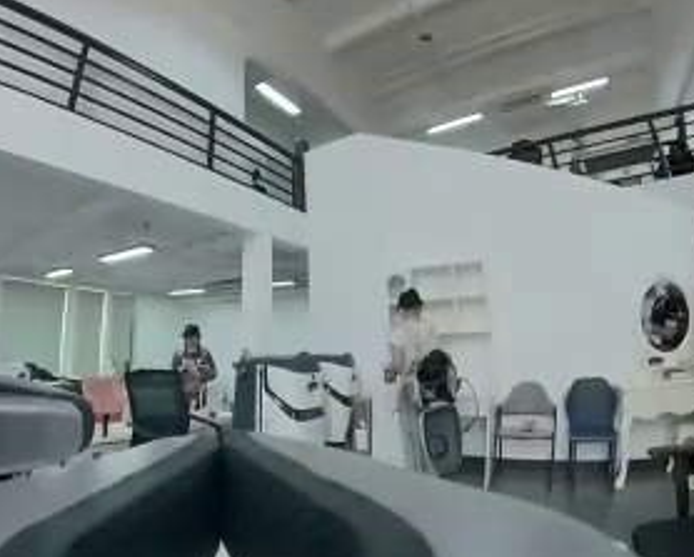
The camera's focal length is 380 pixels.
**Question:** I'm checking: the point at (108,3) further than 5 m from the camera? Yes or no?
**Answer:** No.

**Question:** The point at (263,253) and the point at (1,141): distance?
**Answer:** 2.59 m.

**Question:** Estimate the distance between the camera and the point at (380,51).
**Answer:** 5.20 m.

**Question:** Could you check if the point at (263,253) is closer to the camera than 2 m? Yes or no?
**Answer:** No.

